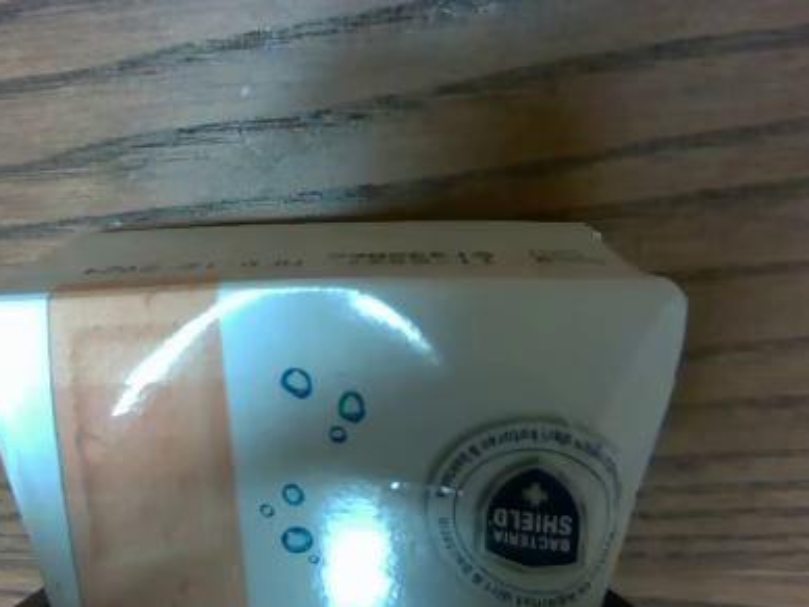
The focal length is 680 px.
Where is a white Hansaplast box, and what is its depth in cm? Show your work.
Position in the image: (325, 414)
Endpoints: (13, 485), (637, 485)
Span in pixels = 637 - 13 = 624 px
Physical span: about 6.4 cm
Depth = focal length * physical span / span in pixels = 680 * 6.4 / 624 = 7.0 cm
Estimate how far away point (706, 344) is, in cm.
10.1
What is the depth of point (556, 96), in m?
0.091
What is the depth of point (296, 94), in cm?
9.5
